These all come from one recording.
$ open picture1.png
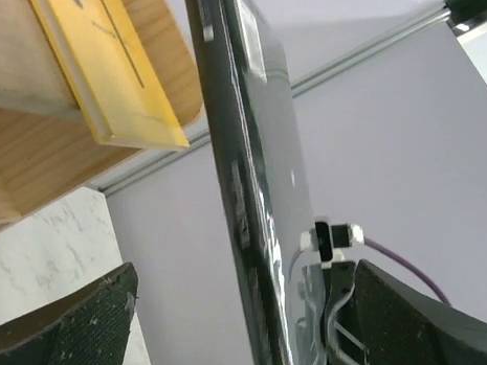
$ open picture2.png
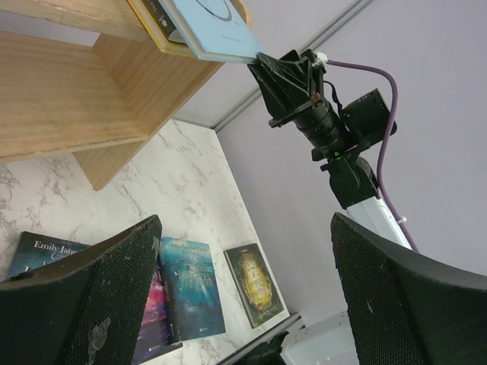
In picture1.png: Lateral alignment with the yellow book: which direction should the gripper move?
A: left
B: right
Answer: A
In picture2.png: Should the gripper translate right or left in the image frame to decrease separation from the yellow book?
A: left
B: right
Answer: A
